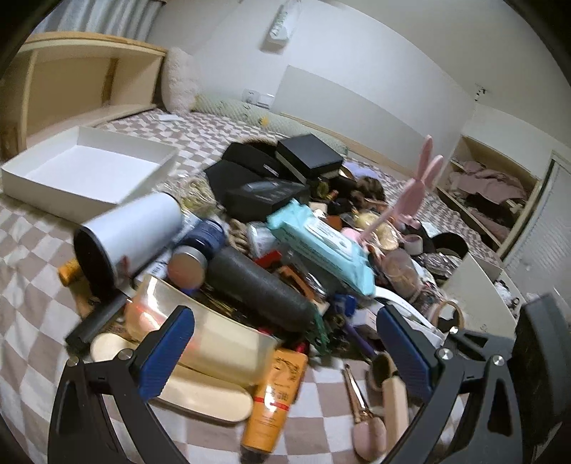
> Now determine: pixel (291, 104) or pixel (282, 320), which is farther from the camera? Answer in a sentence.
Comparing pixel (282, 320) and pixel (291, 104), the more distant object is pixel (291, 104).
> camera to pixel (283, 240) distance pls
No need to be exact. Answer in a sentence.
In camera coordinates, pixel (283, 240) has a depth of 25 centimeters.
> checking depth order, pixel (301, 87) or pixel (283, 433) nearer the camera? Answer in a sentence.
Measured from the camera, the closer of pixel (301, 87) and pixel (283, 433) is pixel (283, 433).
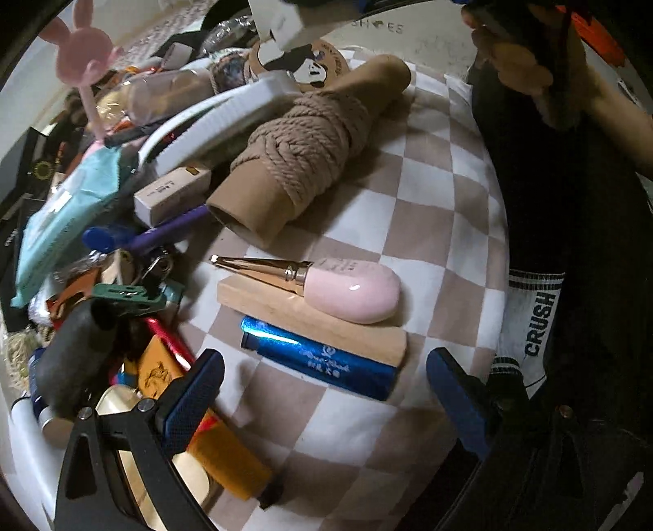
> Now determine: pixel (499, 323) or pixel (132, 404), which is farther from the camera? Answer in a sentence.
Comparing pixel (132, 404) and pixel (499, 323), the more distant object is pixel (499, 323).
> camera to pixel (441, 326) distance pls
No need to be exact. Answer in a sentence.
In camera coordinates, pixel (441, 326) has a depth of 12 centimeters.
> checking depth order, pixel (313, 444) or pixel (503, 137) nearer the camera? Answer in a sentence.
Measured from the camera, the closer of pixel (313, 444) and pixel (503, 137) is pixel (313, 444).
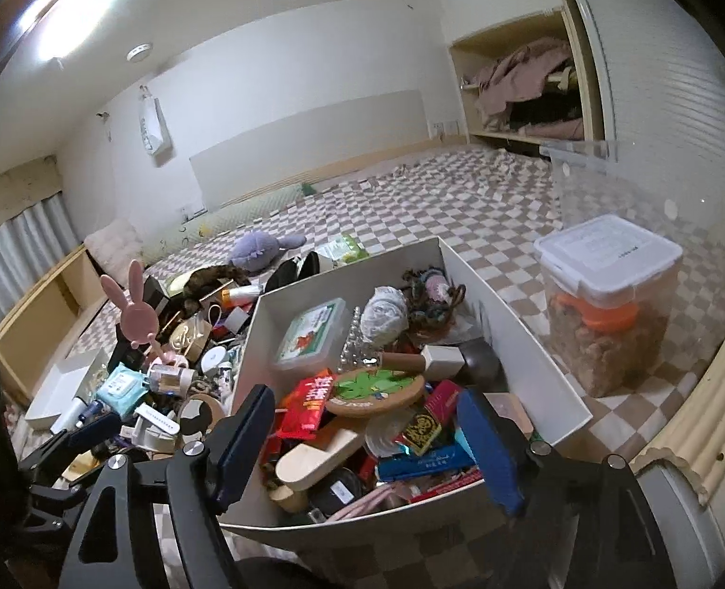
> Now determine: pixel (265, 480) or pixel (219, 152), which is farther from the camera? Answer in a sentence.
Comparing pixel (219, 152) and pixel (265, 480), the more distant object is pixel (219, 152).
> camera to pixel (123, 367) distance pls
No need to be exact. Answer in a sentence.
In camera coordinates, pixel (123, 367) has a depth of 43 centimeters.
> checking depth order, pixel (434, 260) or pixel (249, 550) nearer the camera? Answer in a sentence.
Measured from the camera, the closer of pixel (434, 260) and pixel (249, 550) is pixel (249, 550).
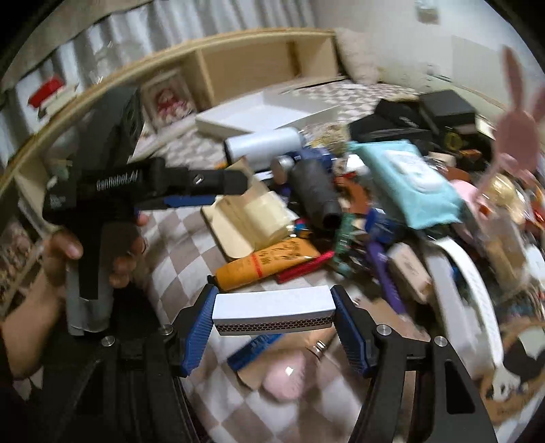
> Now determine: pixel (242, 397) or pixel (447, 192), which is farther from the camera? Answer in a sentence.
Comparing pixel (447, 192) and pixel (242, 397), the more distant object is pixel (447, 192).
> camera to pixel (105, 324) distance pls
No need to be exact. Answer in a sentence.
In camera coordinates, pixel (105, 324) has a depth of 12 centimeters.
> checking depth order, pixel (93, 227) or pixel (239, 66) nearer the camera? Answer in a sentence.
Measured from the camera, the closer of pixel (93, 227) and pixel (239, 66) is pixel (93, 227).
